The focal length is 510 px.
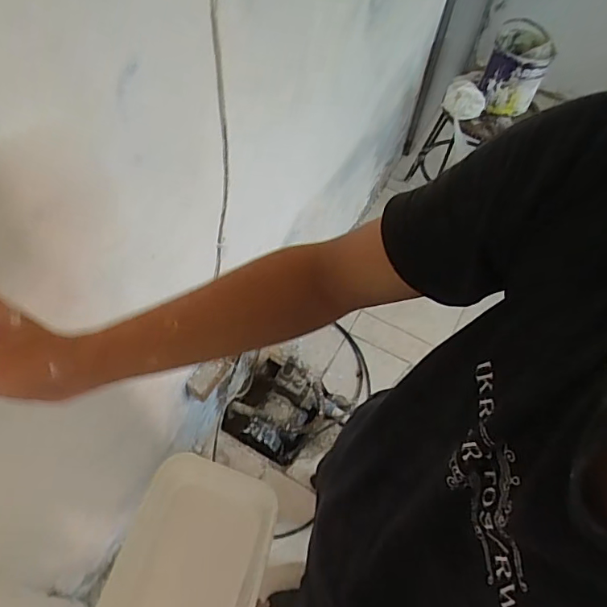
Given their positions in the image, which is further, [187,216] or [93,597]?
[93,597]

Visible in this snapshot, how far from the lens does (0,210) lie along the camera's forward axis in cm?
48.4

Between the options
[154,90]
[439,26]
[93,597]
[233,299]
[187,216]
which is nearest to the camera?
[233,299]

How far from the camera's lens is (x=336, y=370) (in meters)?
1.404

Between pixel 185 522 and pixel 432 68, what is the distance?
1.636 metres

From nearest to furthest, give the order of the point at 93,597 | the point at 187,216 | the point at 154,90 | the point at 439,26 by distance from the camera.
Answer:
the point at 154,90, the point at 187,216, the point at 93,597, the point at 439,26

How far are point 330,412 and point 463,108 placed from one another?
96.3cm

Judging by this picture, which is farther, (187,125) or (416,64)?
(416,64)

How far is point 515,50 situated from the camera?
1.432 m

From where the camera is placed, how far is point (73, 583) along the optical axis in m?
1.012

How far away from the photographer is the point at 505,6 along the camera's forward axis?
217.9 centimetres

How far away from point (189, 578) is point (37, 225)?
14.90 inches

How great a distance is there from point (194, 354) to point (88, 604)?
3.182 ft

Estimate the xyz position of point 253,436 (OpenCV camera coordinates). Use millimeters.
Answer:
(-132, 354, 1353)

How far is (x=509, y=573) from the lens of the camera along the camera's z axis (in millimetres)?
272

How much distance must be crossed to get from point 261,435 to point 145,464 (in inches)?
14.71

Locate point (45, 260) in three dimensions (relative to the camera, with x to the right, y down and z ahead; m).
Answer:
(-0.280, -0.047, 0.553)

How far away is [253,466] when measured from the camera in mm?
1306

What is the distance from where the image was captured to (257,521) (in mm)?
489

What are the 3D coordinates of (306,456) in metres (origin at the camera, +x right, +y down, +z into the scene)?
(0.007, 0.396, 1.321)

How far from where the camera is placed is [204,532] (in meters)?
0.482

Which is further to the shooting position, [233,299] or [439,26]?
[439,26]

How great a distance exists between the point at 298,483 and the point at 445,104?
1143 mm
